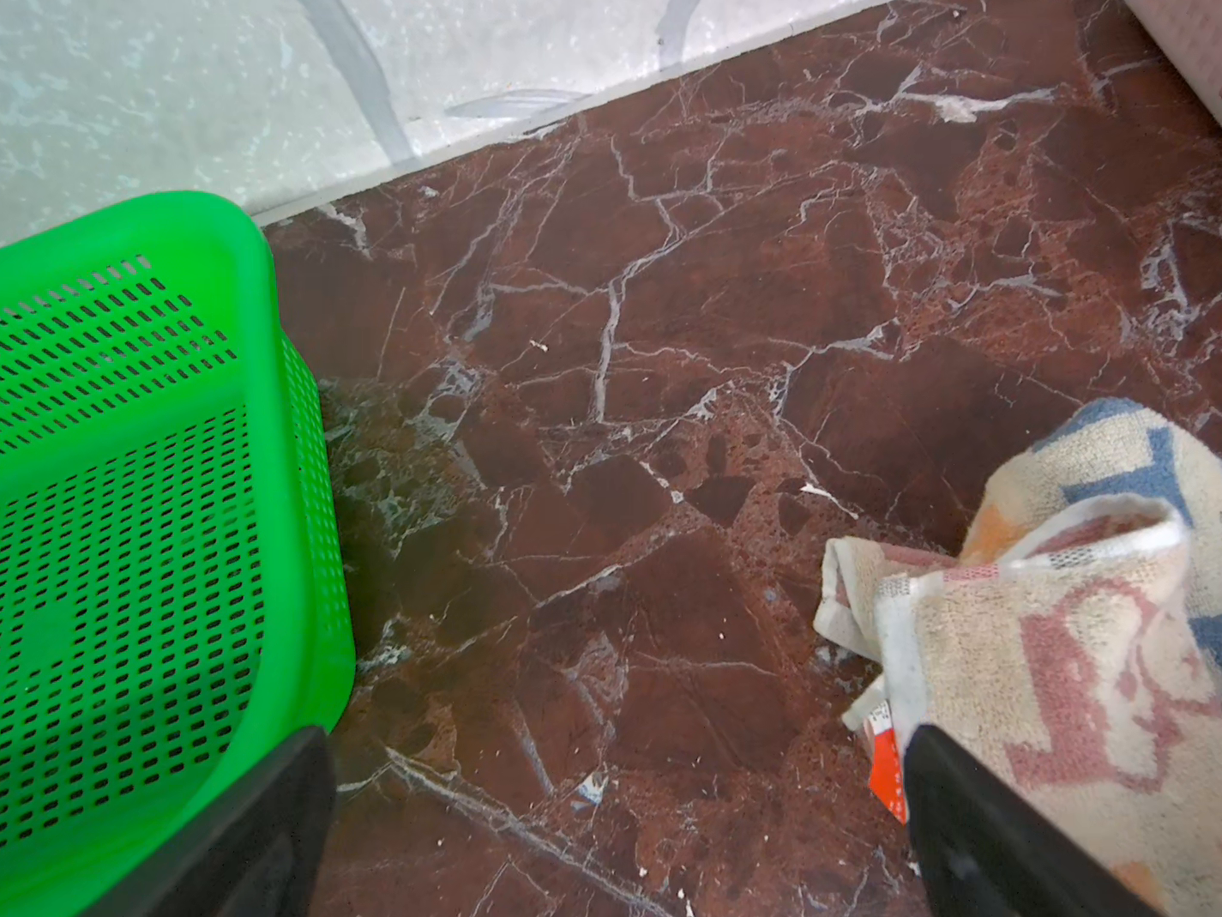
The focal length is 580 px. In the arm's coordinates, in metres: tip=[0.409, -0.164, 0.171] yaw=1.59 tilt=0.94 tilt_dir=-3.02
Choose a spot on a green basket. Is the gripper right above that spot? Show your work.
Green basket: pixel (75, 630)
Where the gripper would land: (667, 752)
Offset right in the image ~ -0.292 m
Offset up in the image ~ 0.051 m
Image right, in the arm's axes = (cos(yaw), sin(yaw)) = (cos(1.59), sin(1.59)) = (-0.019, 1.000)
Image up, in the arm's axes = (-sin(yaw), cos(yaw)) = (-1.000, -0.019)
Move = offset right * image right + offset up * image up = -0.292 * (-0.019, 1.000) + 0.051 * (-1.000, -0.019) = (-0.045, -0.293) m
Goal = tip + move = (0.409, -0.164) + (-0.045, -0.293) = (0.364, -0.457) m
Distance to move = sqrt((-0.045)**2 + (-0.293)**2) = 0.296 m
Lined up (within 0.02 m)? 0.296 >= 0.02, so no
